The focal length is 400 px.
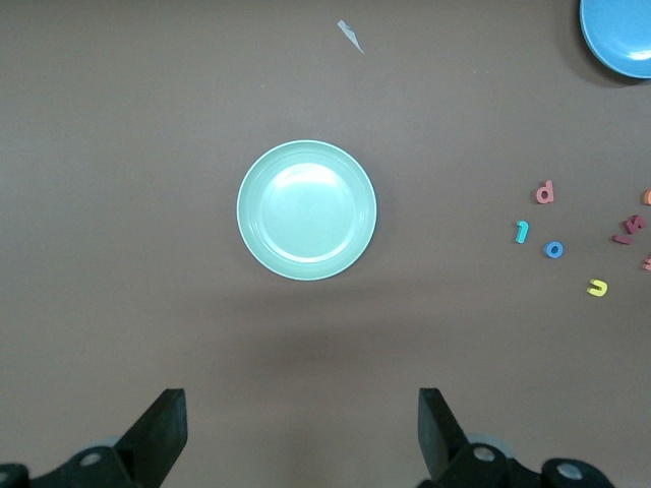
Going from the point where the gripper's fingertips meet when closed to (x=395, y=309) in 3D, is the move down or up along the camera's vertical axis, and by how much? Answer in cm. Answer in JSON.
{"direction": "down", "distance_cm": 3.1}

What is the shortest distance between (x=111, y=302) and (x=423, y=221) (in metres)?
0.486

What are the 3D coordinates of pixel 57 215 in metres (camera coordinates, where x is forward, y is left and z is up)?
(0.577, 0.401, 0.049)

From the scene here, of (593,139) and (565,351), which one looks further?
(565,351)

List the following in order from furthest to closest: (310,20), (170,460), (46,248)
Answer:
(46,248) > (310,20) > (170,460)

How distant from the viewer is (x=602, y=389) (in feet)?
2.041

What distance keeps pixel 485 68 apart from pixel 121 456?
0.617 m

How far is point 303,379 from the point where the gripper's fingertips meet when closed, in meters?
0.472

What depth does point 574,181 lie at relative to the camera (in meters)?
0.581

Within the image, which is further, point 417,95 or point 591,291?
point 591,291

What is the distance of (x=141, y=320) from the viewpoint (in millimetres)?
598

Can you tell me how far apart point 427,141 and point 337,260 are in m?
0.217

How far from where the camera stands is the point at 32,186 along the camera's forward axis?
57.2 cm

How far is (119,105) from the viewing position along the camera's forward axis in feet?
1.832

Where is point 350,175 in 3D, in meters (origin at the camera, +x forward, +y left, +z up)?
(0.563, -0.031, 0.104)

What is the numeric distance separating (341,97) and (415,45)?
0.127 m

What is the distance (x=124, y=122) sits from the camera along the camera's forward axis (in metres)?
0.562

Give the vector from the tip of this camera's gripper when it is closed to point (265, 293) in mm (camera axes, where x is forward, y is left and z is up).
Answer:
(431, 84, -5)

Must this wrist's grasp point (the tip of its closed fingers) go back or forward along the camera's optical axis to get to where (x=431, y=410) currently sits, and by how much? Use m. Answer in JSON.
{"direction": "back", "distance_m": 0.034}

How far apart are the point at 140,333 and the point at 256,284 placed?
196 millimetres

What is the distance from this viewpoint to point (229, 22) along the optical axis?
0.547 metres

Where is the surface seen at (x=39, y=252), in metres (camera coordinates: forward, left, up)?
(0.584, 0.433, -0.006)

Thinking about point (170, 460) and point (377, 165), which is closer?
point (170, 460)

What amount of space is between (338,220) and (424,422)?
1.468 feet

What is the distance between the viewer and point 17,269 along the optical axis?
58.6cm

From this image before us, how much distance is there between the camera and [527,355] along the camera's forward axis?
2.013ft

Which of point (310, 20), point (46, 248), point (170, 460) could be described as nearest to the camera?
point (170, 460)
